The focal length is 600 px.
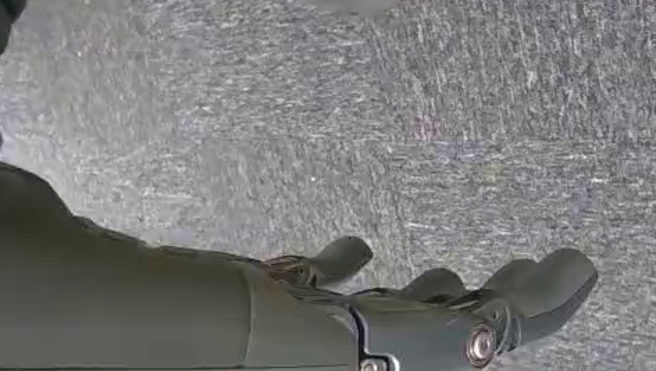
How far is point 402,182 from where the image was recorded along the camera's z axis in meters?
0.804

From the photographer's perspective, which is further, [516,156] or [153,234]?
[153,234]

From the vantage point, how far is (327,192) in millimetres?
915

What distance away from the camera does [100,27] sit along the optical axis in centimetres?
117.3

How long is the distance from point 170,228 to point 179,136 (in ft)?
0.768

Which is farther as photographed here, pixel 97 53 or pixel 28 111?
pixel 28 111

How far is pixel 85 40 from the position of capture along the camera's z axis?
4.023 ft

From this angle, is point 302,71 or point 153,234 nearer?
point 302,71

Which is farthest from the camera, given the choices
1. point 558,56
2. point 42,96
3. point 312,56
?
point 42,96

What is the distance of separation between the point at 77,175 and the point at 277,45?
79.4 cm

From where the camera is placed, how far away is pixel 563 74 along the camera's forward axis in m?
0.597

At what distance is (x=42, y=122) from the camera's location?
4.856 feet

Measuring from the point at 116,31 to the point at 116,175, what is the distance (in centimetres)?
33.0

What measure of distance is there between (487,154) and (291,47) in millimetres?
325

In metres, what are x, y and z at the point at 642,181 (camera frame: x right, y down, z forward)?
(0.324, -0.004, 0.578)

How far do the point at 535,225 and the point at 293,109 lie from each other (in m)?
0.393

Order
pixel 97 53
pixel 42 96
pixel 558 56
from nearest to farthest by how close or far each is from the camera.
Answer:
pixel 558 56 < pixel 97 53 < pixel 42 96

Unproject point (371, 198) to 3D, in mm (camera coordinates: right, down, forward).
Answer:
(65, 18, 856)

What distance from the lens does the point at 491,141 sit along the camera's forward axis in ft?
2.255

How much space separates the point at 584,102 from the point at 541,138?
0.219 ft

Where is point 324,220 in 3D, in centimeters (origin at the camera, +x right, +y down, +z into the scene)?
(-0.2, 5.4, 94.2)

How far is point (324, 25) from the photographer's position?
2.623 feet

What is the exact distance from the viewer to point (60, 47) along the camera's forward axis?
130.0 cm
